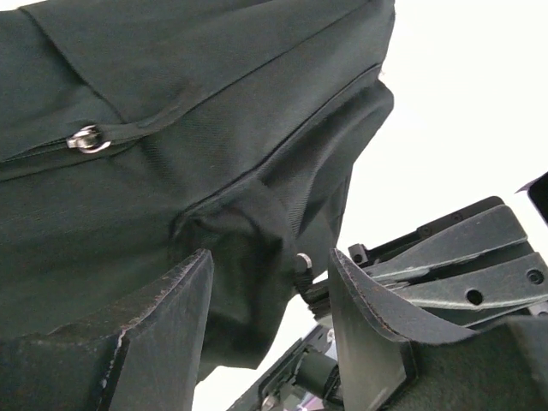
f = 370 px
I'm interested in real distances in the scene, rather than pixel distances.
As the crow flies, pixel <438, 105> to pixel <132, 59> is 57.9 centimeters.
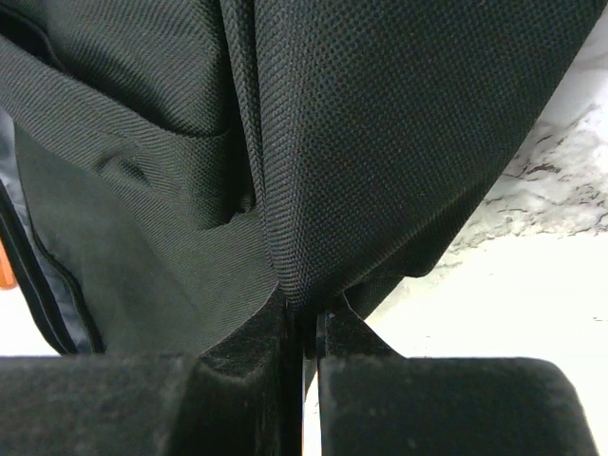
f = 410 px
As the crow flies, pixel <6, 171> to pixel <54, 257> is 7.2 centimeters.
